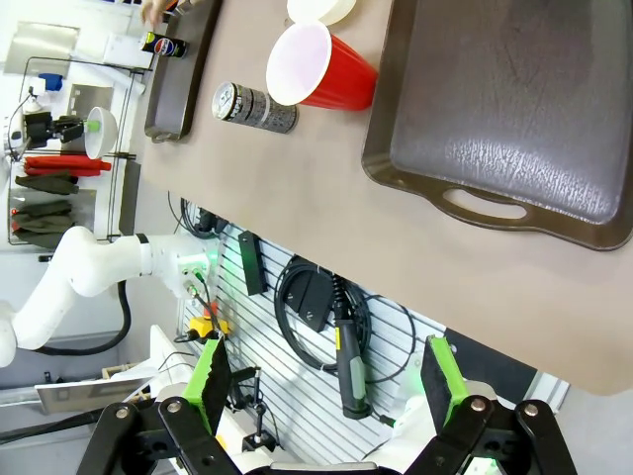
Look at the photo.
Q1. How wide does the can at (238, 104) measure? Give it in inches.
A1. 1.9 inches.

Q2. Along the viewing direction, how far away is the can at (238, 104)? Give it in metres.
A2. 0.419 metres.

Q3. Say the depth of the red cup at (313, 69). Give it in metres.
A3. 0.344 metres.

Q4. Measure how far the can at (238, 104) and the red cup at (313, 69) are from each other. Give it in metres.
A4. 0.121 metres.

